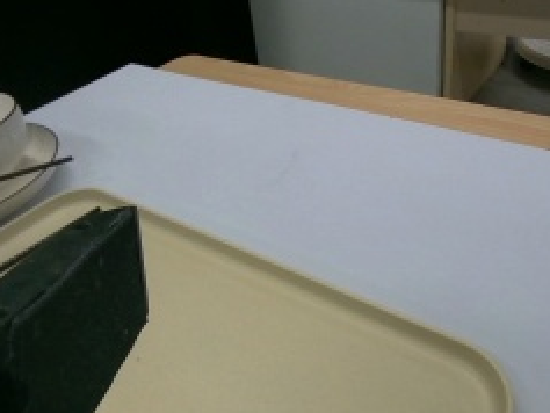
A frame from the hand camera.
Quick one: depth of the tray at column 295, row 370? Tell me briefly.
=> The camera sees the tray at column 295, row 370 at a depth of 27.1 cm.
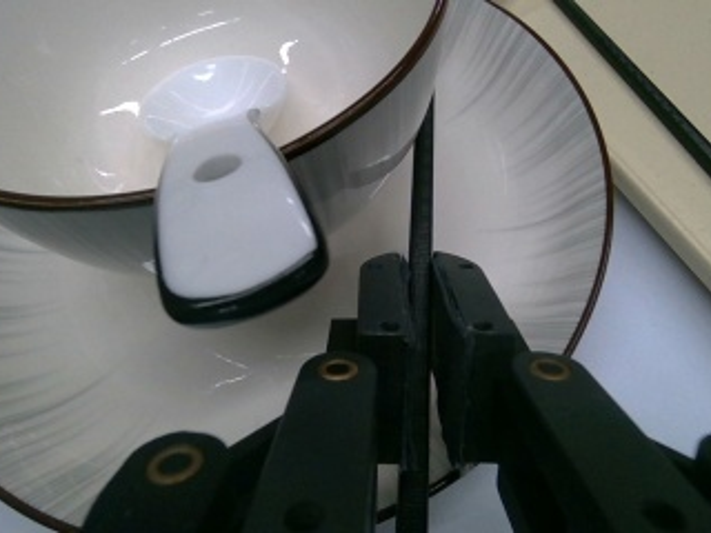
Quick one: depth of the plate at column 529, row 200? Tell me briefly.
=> The camera sees the plate at column 529, row 200 at a depth of 13.4 cm.
